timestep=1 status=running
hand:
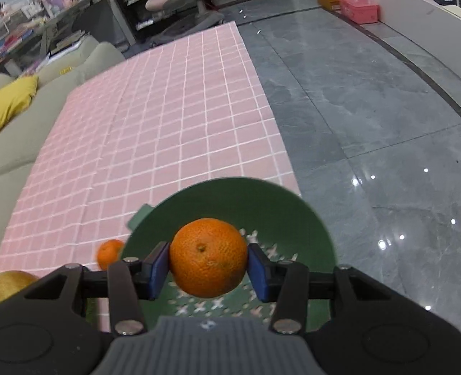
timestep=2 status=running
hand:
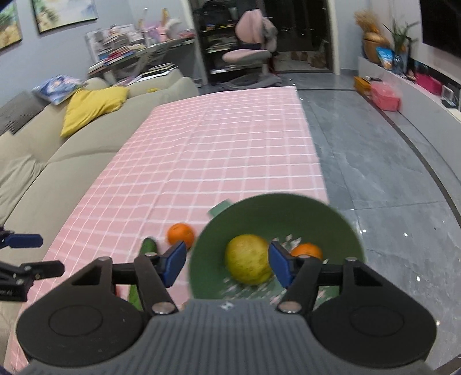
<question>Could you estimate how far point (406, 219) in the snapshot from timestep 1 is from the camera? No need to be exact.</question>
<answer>66 centimetres</answer>
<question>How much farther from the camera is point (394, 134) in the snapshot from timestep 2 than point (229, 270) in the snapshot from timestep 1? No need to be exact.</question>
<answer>101 centimetres</answer>
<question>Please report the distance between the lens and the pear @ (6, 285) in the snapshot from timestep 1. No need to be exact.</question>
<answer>13 centimetres</answer>
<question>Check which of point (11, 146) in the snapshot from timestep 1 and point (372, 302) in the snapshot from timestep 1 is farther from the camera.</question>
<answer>point (11, 146) in the snapshot from timestep 1</answer>
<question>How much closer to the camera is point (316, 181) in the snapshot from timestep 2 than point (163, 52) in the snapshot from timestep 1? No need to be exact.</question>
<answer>37 centimetres</answer>
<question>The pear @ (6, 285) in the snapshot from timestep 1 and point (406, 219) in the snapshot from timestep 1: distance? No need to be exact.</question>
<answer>85 centimetres</answer>
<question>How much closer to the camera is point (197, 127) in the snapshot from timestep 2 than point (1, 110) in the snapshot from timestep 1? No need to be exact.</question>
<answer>23 centimetres</answer>
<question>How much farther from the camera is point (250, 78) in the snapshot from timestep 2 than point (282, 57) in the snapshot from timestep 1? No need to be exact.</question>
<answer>75 centimetres</answer>
